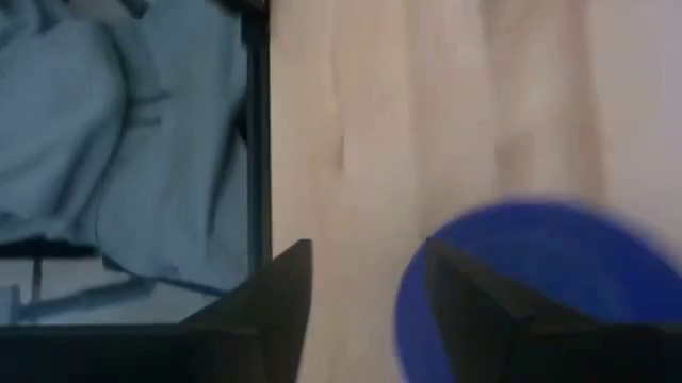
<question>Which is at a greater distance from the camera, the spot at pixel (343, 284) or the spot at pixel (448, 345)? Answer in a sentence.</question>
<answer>Comparing the spot at pixel (448, 345) and the spot at pixel (343, 284), the more distant object is the spot at pixel (343, 284).</answer>
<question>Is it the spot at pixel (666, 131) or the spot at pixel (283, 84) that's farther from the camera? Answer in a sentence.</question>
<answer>Comparing the spot at pixel (666, 131) with the spot at pixel (283, 84), the object at greater depth is the spot at pixel (283, 84).</answer>
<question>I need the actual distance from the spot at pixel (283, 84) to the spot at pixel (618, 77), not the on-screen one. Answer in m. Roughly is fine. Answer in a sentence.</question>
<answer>distance from the spot at pixel (283, 84) to the spot at pixel (618, 77) is roughly 0.20 m</answer>
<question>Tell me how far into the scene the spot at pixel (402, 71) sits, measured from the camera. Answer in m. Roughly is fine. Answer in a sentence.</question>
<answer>The spot at pixel (402, 71) has a depth from the camera of 0.22 m.</answer>
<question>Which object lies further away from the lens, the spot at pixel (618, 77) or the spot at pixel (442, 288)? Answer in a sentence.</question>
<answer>Of the spot at pixel (618, 77) and the spot at pixel (442, 288), the one sitting further away is the spot at pixel (618, 77).</answer>
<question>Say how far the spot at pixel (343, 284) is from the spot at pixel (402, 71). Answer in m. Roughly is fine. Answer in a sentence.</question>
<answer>The estimated distance from the spot at pixel (402, 71) to the spot at pixel (343, 284) is 0.14 m.</answer>
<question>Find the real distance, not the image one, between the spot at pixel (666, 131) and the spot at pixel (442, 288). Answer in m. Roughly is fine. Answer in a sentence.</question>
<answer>The 3D distance between the spot at pixel (666, 131) and the spot at pixel (442, 288) comes to 0.16 m.</answer>
